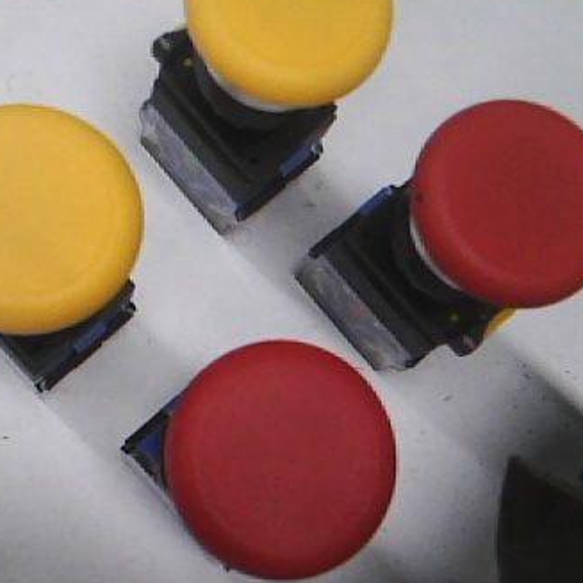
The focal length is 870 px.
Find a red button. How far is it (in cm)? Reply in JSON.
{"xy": [280, 459], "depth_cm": 14.0}
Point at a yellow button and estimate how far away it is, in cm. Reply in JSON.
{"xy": [22, 197], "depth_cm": 14.1}
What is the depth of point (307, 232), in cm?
22.9
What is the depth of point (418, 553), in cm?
21.7
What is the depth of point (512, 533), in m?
0.104
